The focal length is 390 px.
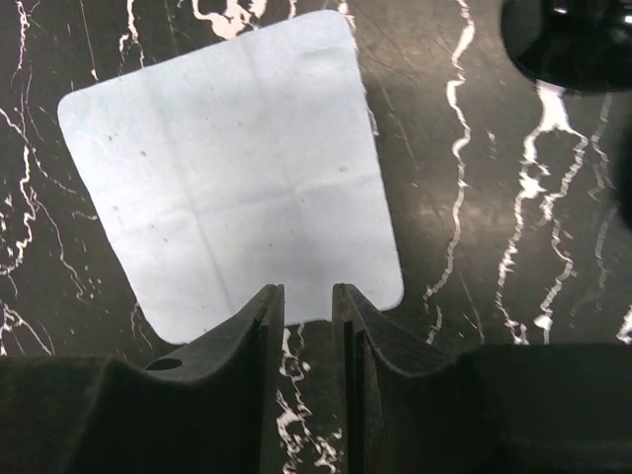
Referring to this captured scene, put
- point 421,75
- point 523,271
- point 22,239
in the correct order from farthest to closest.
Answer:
point 22,239 > point 523,271 > point 421,75

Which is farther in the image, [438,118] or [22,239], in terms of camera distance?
[22,239]

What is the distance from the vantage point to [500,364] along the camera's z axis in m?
0.033

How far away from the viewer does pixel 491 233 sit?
0.177 m

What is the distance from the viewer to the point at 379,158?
171 millimetres

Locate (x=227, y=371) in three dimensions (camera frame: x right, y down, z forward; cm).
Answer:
(-1.5, 2.3, 6.7)

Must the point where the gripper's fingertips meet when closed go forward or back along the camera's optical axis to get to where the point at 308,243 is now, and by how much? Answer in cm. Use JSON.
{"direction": "forward", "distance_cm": 3.9}

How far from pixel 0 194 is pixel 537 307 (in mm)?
275

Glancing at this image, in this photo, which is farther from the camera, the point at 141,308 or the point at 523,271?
the point at 141,308

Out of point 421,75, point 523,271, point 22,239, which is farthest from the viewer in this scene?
point 22,239

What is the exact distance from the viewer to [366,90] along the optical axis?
0.162m

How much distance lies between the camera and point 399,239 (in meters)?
0.183

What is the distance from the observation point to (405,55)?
0.512 feet

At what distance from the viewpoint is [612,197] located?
6.54 inches

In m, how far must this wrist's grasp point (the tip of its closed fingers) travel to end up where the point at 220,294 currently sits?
0.069

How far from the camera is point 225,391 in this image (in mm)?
56

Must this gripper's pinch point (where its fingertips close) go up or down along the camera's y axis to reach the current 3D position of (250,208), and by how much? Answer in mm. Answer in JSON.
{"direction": "up", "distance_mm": 32}

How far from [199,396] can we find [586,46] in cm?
17.8

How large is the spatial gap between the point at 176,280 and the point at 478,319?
0.156 m

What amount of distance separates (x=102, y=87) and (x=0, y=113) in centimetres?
5.5

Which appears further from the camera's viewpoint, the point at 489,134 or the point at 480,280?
the point at 480,280

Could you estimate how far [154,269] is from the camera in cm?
20.2

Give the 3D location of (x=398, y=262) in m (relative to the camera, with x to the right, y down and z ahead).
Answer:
(0.039, 0.010, 0.187)

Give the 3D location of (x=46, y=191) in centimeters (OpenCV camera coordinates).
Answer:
(-13.6, -2.5, 19.3)

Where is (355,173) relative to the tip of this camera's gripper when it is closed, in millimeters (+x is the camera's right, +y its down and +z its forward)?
(26, -47, 25)

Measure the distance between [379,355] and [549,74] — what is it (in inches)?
5.51

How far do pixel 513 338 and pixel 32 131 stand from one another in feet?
0.839
